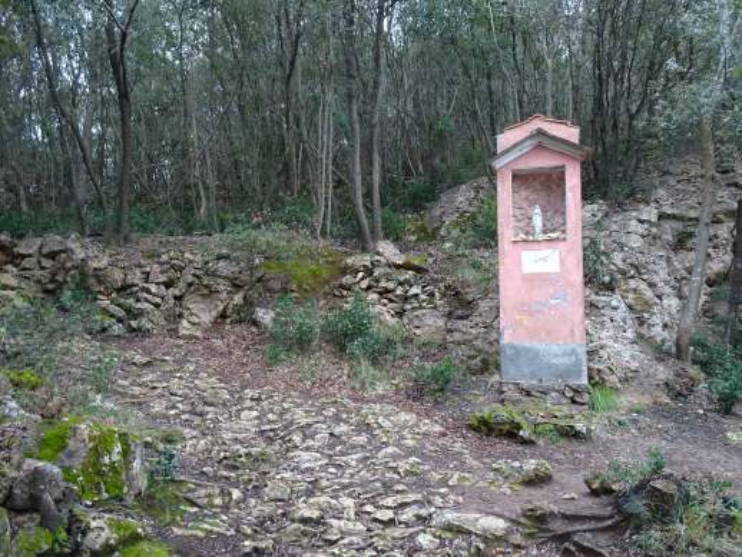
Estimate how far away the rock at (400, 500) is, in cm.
485.9
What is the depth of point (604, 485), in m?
5.191
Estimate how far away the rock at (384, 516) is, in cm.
460.2
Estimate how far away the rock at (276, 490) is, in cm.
492.2
